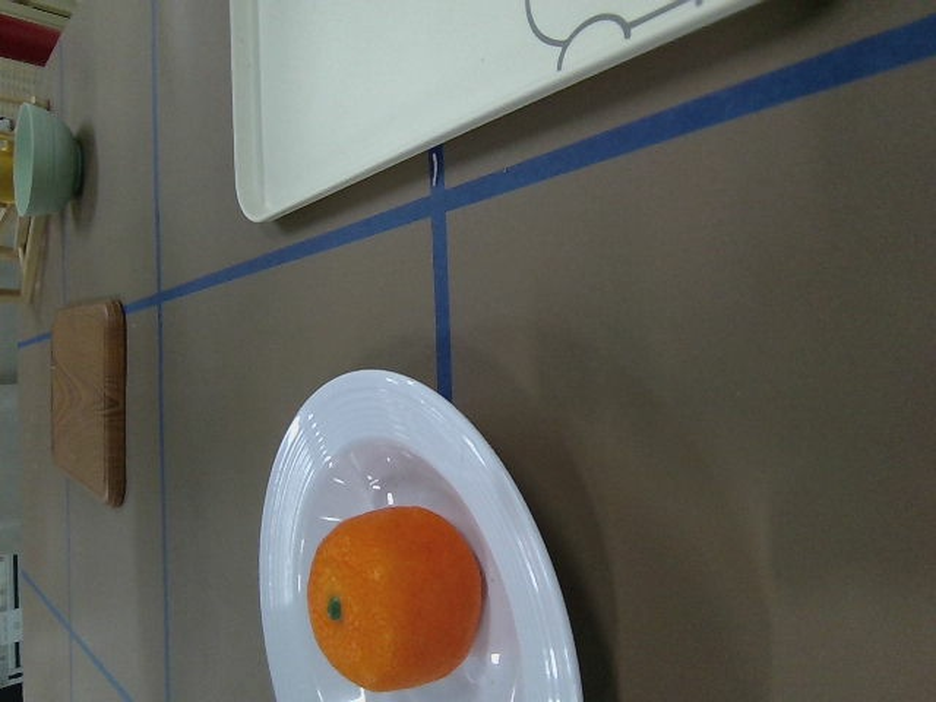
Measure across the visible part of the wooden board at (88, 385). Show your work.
Physical size ≈ 20.4 cm
Opposite edges: (88, 304), (88, 487)
Size in the image = 487 − 304 = 183 px
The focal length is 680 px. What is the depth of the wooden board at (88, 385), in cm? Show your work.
Depth = focal length × physical size ÷ size in the image = 680 × 20.4 ÷ 183 = 75.8 cm
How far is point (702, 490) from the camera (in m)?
0.209
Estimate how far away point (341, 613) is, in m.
0.255
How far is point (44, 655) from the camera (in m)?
1.054
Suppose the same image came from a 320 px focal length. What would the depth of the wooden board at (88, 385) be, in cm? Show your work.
Depth = focal length × physical size ÷ size in the image = 320 × 20.4 ÷ 183 = 35.7 cm
